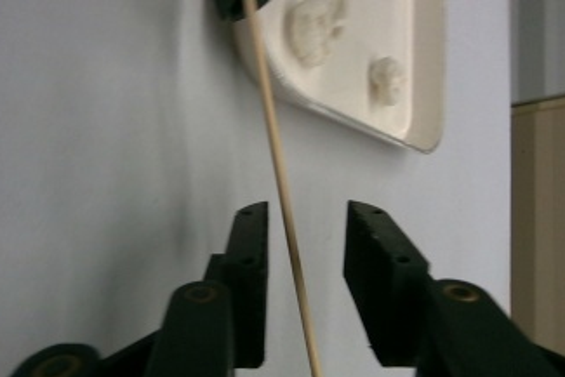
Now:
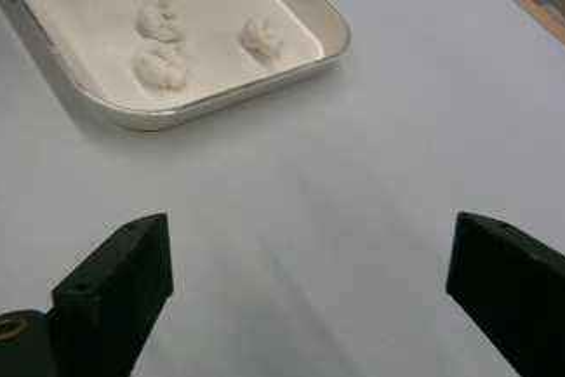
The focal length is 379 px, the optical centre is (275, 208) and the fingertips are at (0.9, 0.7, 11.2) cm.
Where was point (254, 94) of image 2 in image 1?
[348, 126]
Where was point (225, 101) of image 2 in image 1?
[328, 116]
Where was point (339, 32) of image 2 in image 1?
[434, 131]
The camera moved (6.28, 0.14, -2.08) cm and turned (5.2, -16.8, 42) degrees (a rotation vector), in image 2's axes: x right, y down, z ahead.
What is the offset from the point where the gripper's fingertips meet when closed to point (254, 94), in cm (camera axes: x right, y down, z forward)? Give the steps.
Same point in image 1: (348, 126)
Lens distortion: small
Corrected for the turn = (348, 126) rotated by (-5.2, 16.8, -42) degrees = (391, 84)
Parallax in x = 391 - 254 = 137 px
Pixels from centre = 391 - 275 = 116 px
Depth = (focal length * move right - pixels from centre * move ahead) / parallax = (379 * 6.28 - 116 * (-2.08)) / 137 = (2380.12 - (-241.28)) / 137 = 2621.4 / 137 = 19.1 cm
Right of the camera = (x - centre x) * depth / focal length = (254 - 275) * 19.1 / 379 = -1.1 cm
Down from the camera = (y - centre y) * depth / focal length = (94 - 208) * 19.1 / 379 = -5.7 cm
From the fingertips = (right, down, depth) - fingertips = (-1.1, -5.7, 19.1) - (0.9, 0.7, 11.2) = (-2.0, -6.4, 7.9) cm
If I closed now, would that point be between the fingertips? no
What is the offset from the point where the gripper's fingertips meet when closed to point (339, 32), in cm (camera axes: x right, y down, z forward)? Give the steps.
Same point in image 1: (434, 131)
Lens distortion: small
Corrected for the turn = (434, 131) rotated by (-5.2, 16.8, -42) degrees = (469, 16)
Parallax in x = 469 - 339 = 130 px
Pixels from centre = 469 - 275 = 194 px
Depth = (focal length * move right - pixels from centre * move ahead) / parallax = (379 * 6.28 - 194 * (-2.08)) / 130 = (2380.12 - (-403.52)) / 130 = 2783.64 / 130 = 21.4 cm
Right of the camera = (x - centre x) * depth / focal length = (339 - 275) * 21.4 / 379 = 3.6 cm
Down from the camera = (y - centre y) * depth / focal length = (32 - 208) * 21.4 / 379 = -9.9 cm
From the fingertips = (right, down, depth) - fingertips = (3.6, -9.9, 21.4) - (0.9, 0.7, 11.2) = (2.7, -10.6, 10.2) cm
If I closed now, would that point be between the fingertips? no
